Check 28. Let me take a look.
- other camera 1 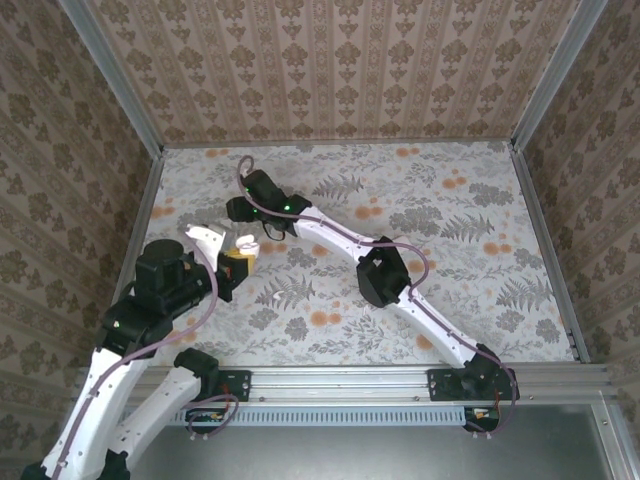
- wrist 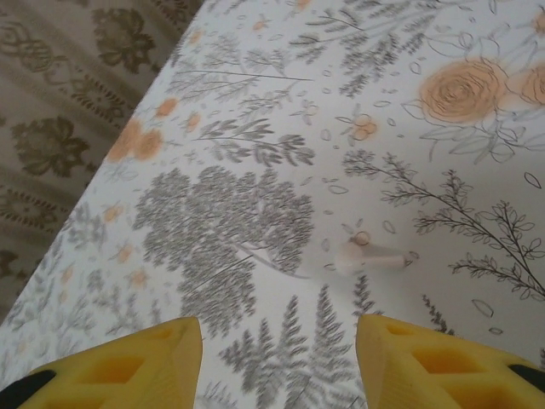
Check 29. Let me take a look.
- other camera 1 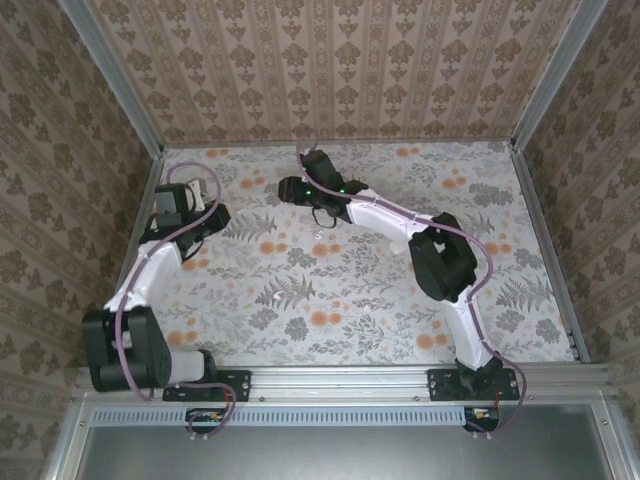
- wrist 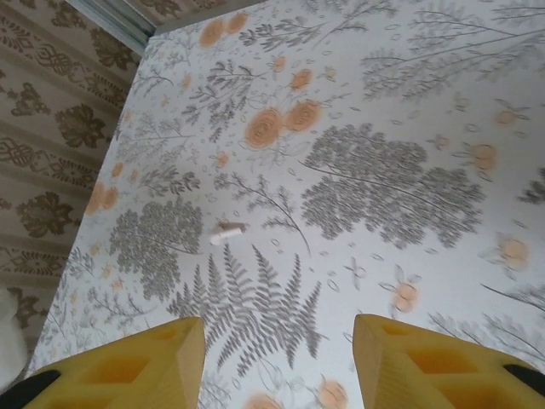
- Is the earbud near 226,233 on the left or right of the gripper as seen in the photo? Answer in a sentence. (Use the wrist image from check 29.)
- The answer is left.
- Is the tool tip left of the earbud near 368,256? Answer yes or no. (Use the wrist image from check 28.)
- yes
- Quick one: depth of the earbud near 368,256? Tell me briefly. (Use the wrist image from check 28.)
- Looks like 165 millimetres.
